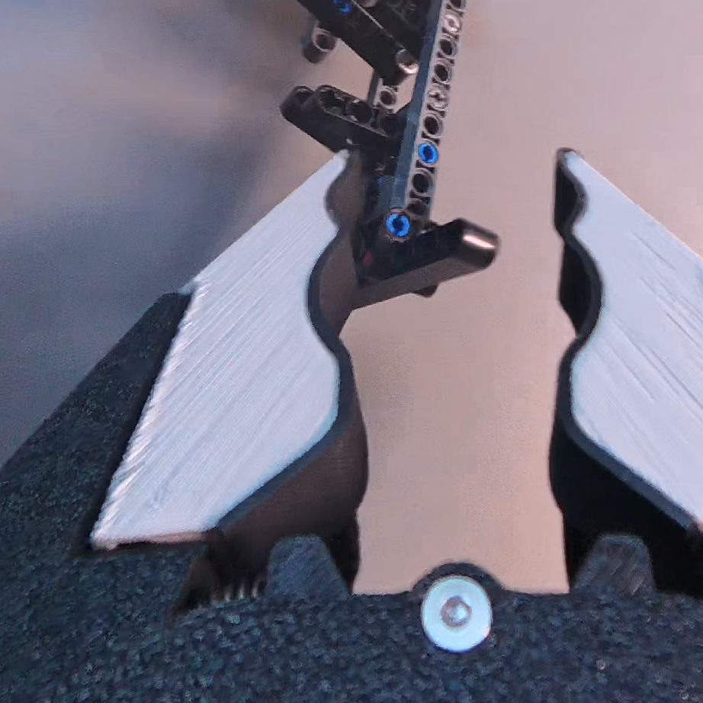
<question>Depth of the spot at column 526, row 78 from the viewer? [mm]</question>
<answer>About 205 millimetres from the camera.</answer>
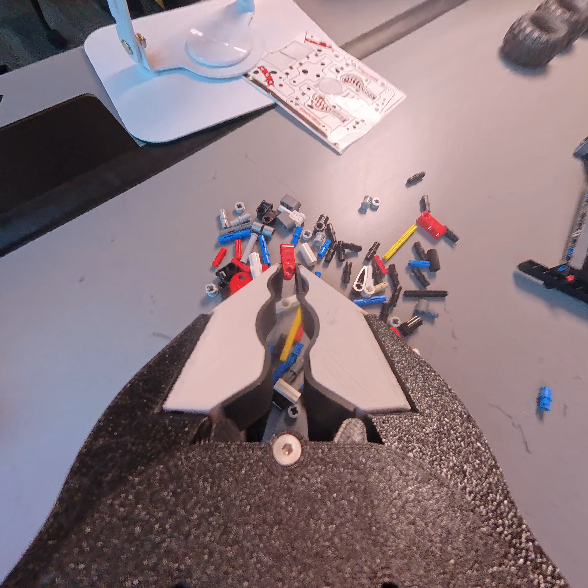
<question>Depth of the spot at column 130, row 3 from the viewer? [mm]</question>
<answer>About 1258 millimetres from the camera.</answer>
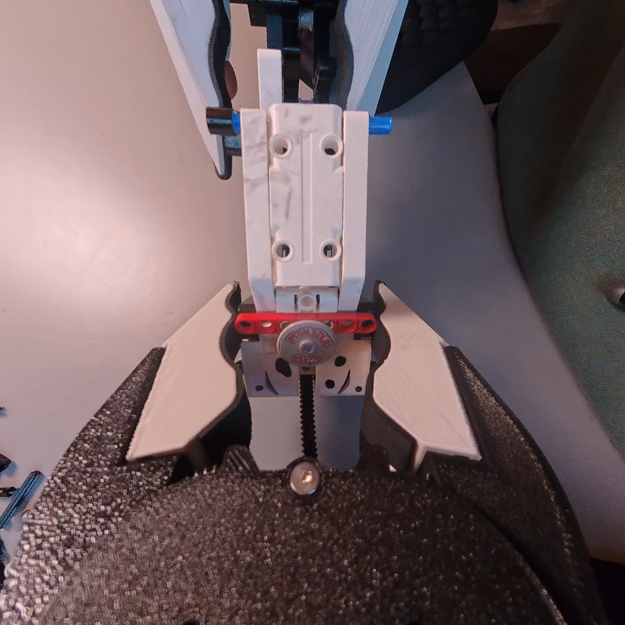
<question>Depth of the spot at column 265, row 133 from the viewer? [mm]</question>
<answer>About 82 millimetres from the camera.</answer>
